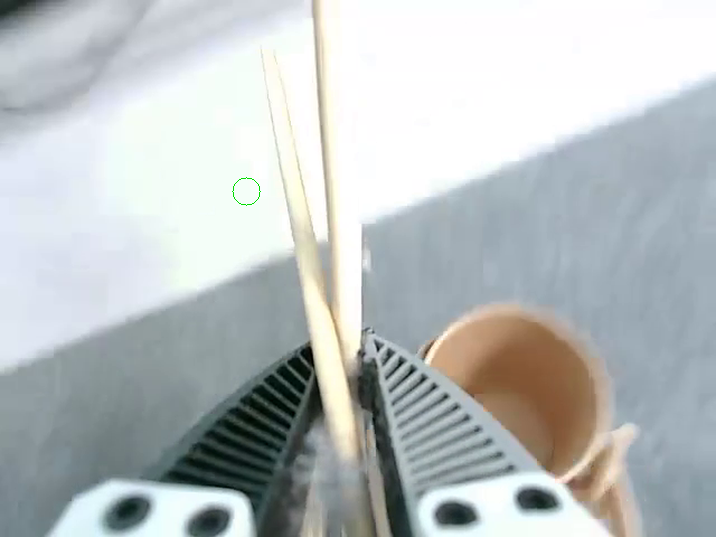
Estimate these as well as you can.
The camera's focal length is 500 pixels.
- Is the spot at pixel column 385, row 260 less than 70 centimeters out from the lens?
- yes
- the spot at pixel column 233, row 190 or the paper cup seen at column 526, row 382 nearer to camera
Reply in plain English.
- The paper cup seen at column 526, row 382, it seems.
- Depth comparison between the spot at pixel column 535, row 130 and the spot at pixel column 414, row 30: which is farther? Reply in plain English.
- The spot at pixel column 535, row 130 is deeper.
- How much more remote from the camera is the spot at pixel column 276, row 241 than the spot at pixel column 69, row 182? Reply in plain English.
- 11.0 centimeters more distance.
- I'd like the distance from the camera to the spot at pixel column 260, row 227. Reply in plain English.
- Roughly 46.7 centimeters from the viewpoint.
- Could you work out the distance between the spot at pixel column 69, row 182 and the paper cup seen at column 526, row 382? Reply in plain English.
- Around 34.3 centimeters.
